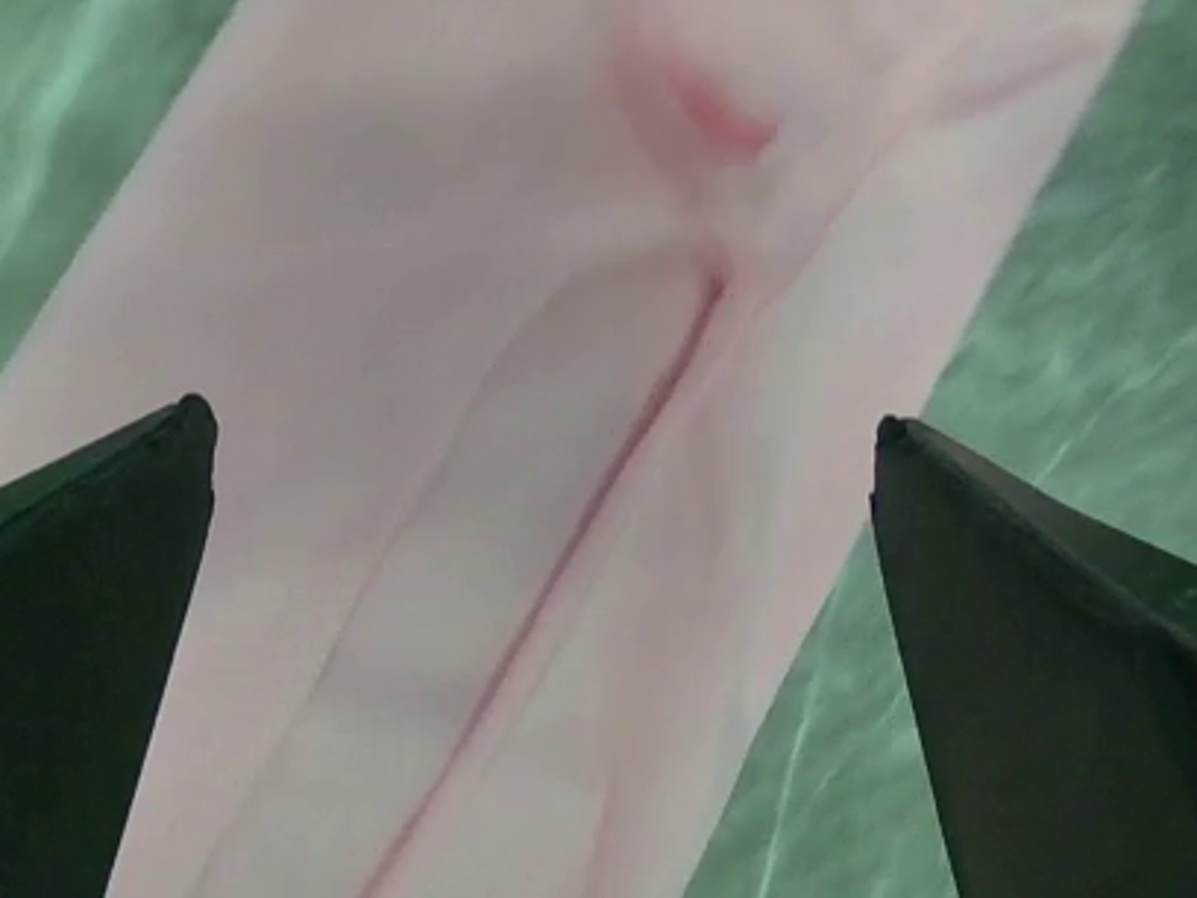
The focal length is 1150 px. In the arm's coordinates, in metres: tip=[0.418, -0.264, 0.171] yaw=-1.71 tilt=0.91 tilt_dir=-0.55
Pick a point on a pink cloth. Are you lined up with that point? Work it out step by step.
Pink cloth: at (611, 148)
Where the gripper would land if lowered vertically: (286, 331)
Gap right in the picture: about 0.088 m
Gap up in the picture: about 0.048 m
Picture right, in the arm's axes = (cos(yaw), sin(yaw)) = (cos(-1.71), sin(-1.71)) = (-0.139, -0.990)
Picture up, in the arm's axes = (-sin(yaw), cos(yaw)) = (0.990, -0.139)
Move = gap right * picture right + gap up * picture up = 0.088 * (-0.139, -0.990) + 0.048 * (0.990, -0.139) = (0.035, -0.094) m
Goal = tip + move = (0.418, -0.264) + (0.035, -0.094) = (0.453, -0.358) m
Length of the move = sqrt(0.035^2 + (-0.094)^2) = 0.100 m
Lined up (within 0.02 m)? 0.100 >= 0.02, so no
